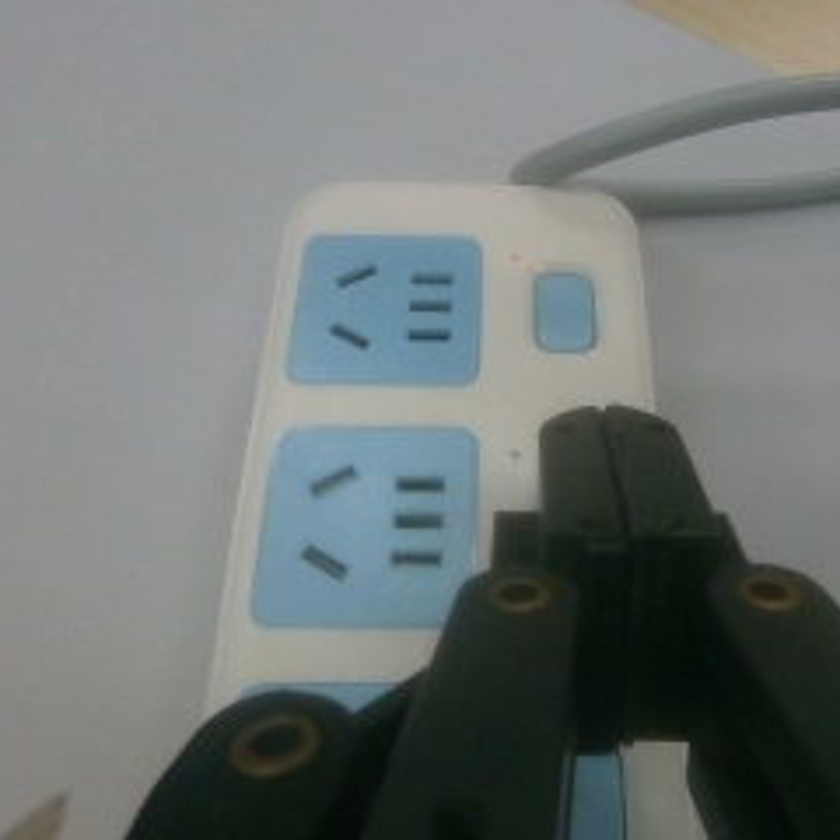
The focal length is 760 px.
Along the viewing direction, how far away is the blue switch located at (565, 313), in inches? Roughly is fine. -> 6 inches
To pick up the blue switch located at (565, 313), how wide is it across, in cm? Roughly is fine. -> 1 centimeter
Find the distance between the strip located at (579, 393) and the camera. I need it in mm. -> 136 millimeters
